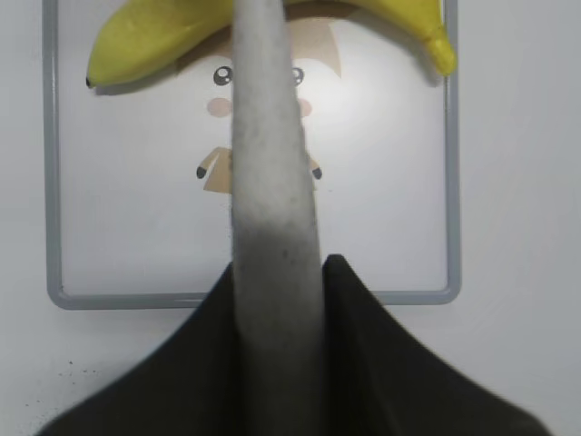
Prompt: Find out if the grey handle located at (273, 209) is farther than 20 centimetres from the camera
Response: No.

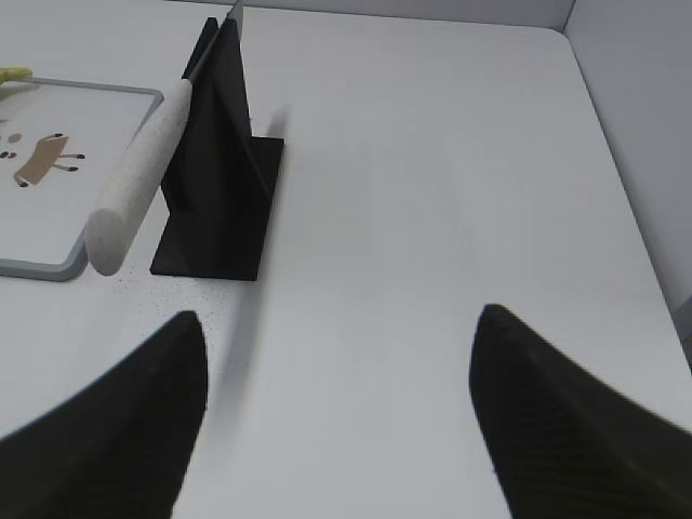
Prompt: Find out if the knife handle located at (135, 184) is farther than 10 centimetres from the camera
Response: Yes.

